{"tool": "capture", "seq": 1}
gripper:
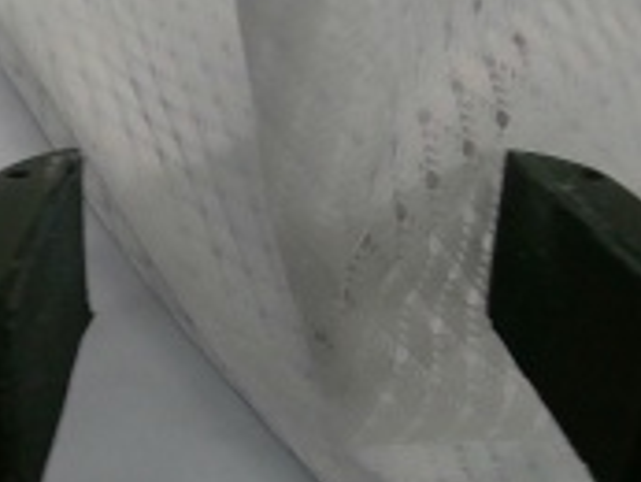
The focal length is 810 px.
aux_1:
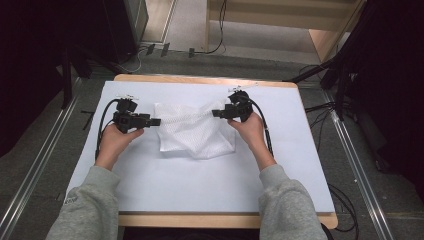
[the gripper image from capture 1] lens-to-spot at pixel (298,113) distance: 5 inches
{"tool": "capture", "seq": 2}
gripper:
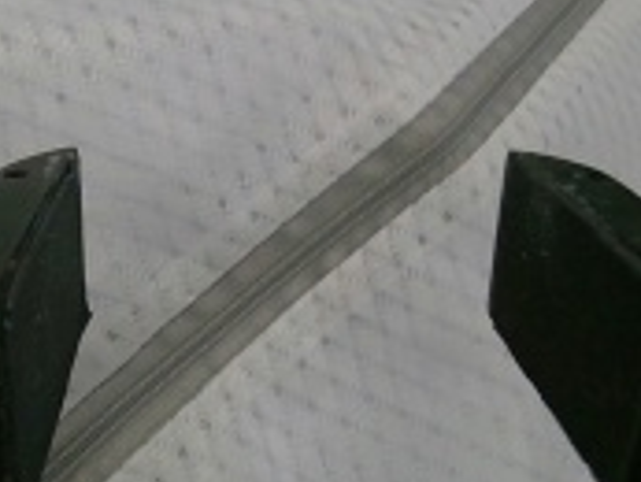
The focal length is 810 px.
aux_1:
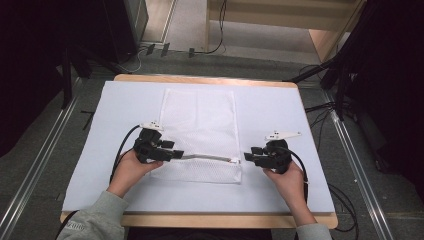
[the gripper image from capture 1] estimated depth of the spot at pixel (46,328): 3 inches
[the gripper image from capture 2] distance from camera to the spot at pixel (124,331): 6 inches
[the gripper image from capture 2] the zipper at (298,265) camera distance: 7 inches
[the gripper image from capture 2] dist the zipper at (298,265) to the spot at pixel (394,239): 1 inch
